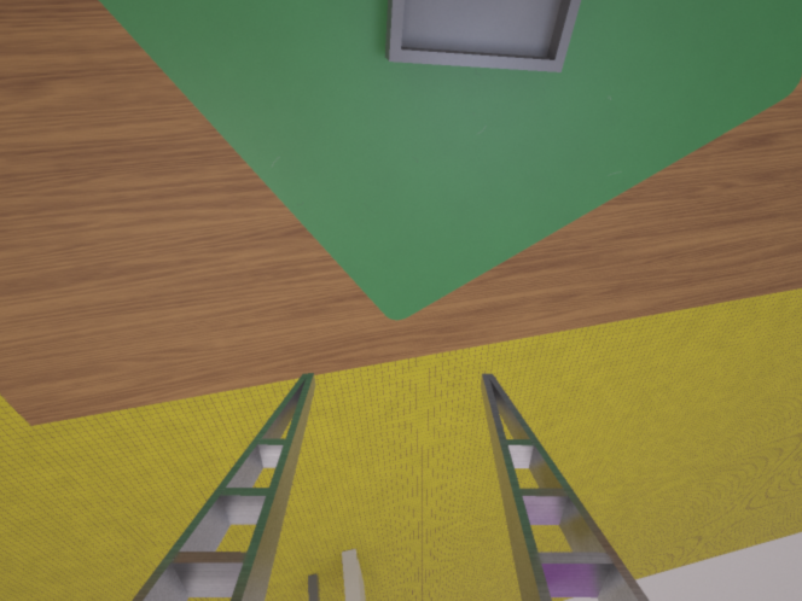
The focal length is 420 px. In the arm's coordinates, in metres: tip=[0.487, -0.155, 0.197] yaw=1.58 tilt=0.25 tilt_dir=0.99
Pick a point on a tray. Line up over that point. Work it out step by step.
Tray: pixel (484, 6)
Where the gripper would land: (347, 172)
Error right in the image ≈ 0.081 m
Error up in the image ≈ 0.088 m
Image right, in the arm's axes = (cos(yaw), sin(yaw)) = (cos(1.58), sin(1.58)) = (-0.009, 1.000)
Image up, in the arm's axes = (-sin(yaw), cos(yaw)) = (-1.000, -0.009)
Move = error right · image right + error up · image up = 0.081 · (-0.009, 1.000) + 0.088 · (-1.000, -0.009) = (-0.089, 0.080) m
Goal = tip + move = (0.487, -0.155) + (-0.089, 0.080) = (0.398, -0.075) m
Length of the move = √((-0.089)² + 0.080²) = 0.120 m
Lined up before the move (within 0.02 m)? 0.120 ≥ 0.02, so no
